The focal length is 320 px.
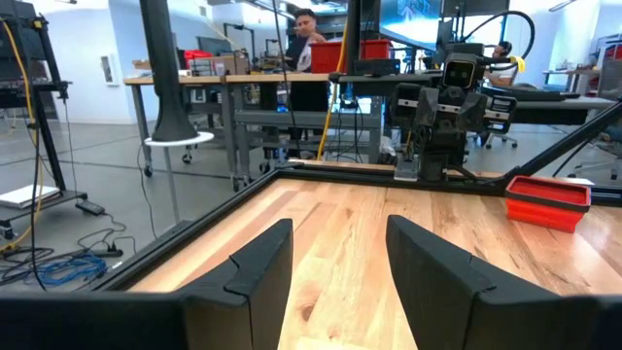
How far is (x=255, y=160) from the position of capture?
3.378 metres

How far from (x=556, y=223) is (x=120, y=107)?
6467 millimetres

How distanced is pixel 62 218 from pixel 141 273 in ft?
8.289

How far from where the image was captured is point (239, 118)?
2646 mm

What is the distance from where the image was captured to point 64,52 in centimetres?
514.0

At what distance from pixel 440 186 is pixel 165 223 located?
2.028 meters

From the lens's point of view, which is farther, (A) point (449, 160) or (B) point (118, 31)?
(B) point (118, 31)

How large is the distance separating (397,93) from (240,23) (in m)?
5.491

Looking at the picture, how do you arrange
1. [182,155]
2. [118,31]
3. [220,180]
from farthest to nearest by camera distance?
[118,31] > [182,155] > [220,180]

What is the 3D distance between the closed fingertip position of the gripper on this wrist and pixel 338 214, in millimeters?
474

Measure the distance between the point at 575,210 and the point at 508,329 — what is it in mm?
572

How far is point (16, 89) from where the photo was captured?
6.640ft

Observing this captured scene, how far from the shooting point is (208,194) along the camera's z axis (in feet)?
9.036

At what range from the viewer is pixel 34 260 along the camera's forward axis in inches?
67.93

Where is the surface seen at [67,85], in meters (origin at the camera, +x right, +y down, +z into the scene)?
(-1.717, -0.649, 2.175)

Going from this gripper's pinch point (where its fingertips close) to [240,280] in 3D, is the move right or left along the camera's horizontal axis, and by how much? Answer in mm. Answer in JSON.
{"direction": "left", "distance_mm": 25}

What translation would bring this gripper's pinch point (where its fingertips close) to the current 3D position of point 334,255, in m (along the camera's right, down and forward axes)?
(0.020, 0.091, 0.340)

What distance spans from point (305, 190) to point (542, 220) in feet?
1.454

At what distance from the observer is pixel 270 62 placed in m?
2.706

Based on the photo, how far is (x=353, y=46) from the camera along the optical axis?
1.079m

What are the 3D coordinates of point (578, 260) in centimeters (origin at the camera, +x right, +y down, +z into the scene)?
(36.4, 11.2, 42.7)

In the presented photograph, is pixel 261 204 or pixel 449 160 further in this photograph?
pixel 449 160

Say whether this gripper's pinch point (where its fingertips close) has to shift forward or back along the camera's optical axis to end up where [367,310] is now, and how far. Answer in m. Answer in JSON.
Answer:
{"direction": "forward", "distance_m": 0.233}

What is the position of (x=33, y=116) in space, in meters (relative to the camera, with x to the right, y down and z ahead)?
(-1.842, -0.407, 2.051)

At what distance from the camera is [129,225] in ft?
7.169

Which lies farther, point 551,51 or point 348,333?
point 551,51

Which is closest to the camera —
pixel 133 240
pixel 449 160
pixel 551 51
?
pixel 449 160
